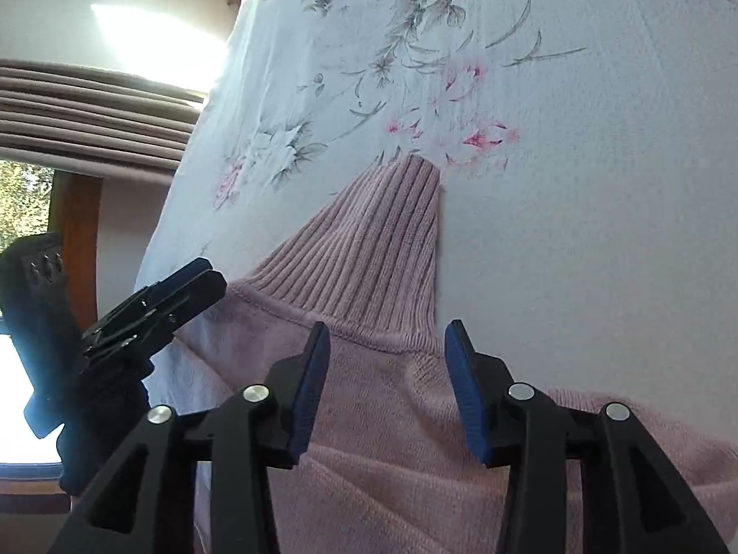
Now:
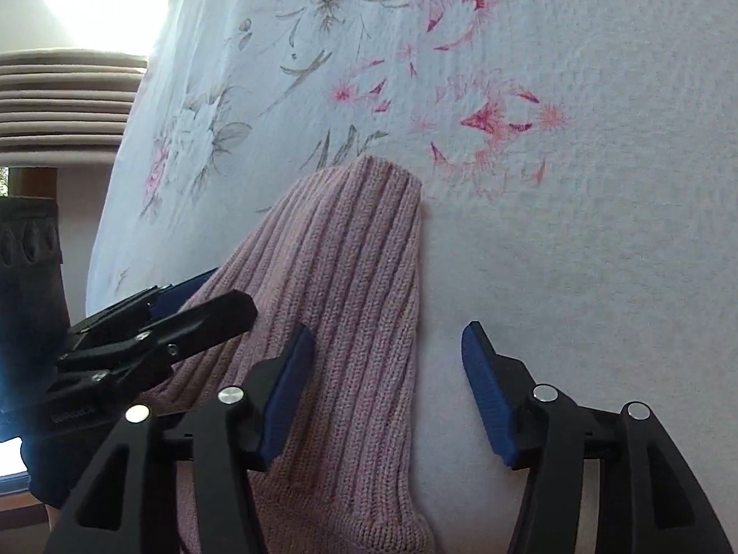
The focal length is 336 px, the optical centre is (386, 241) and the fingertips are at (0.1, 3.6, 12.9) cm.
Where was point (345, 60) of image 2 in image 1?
[394, 107]
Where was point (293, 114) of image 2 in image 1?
[360, 140]
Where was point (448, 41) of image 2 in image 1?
[458, 96]
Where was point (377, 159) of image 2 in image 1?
[415, 156]
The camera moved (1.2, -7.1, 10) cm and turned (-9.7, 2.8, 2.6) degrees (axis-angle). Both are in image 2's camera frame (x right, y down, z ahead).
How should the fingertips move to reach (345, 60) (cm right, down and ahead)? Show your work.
Match in image 1: (394, 107)
Lens distortion: too large to triangulate
Depth by eye: about 19.6 cm
Right of the camera: about -2.7 cm
Down from the camera: about -11.8 cm
From the fingertips = (right, down, depth) - fingertips = (-2.7, -11.8, 19.6) - (0.1, 3.6, 12.9) = (-2.8, -15.4, 6.7) cm
Between the fingers? no
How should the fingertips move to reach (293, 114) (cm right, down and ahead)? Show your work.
Match in image 1: (360, 140)
Lens distortion: too large to triangulate
Depth by eye: about 20.9 cm
Right of the camera: about -6.3 cm
Down from the camera: about -8.6 cm
From the fingertips = (right, down, depth) - fingertips = (-6.3, -8.6, 20.9) - (0.1, 3.6, 12.9) = (-6.4, -12.2, 8.0) cm
Between the fingers? no
